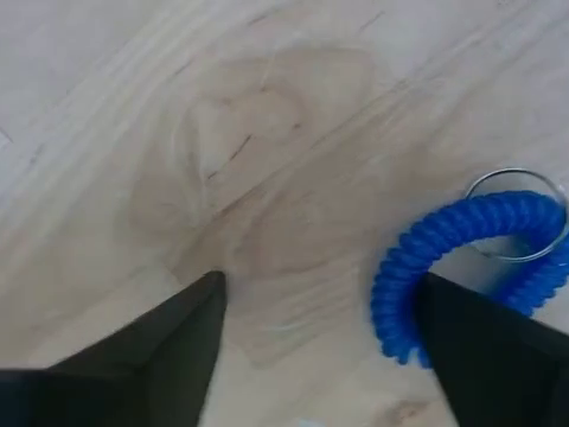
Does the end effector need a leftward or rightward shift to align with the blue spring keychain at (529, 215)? Pretty sure it's right.
